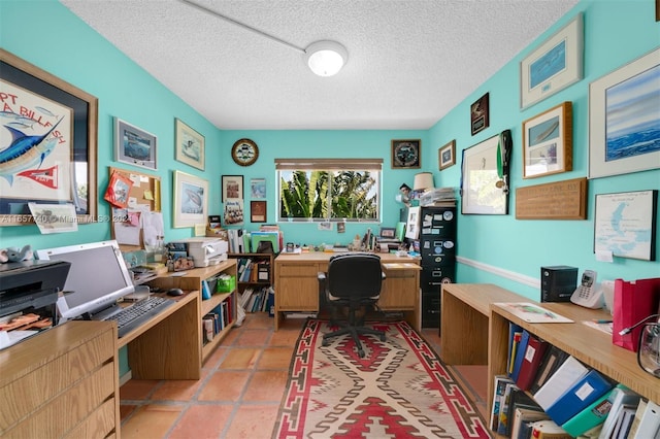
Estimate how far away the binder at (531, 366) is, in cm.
132.4
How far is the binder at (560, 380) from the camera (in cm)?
113.0
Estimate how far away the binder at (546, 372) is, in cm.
127.2
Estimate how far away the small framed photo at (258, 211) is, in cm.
371.3
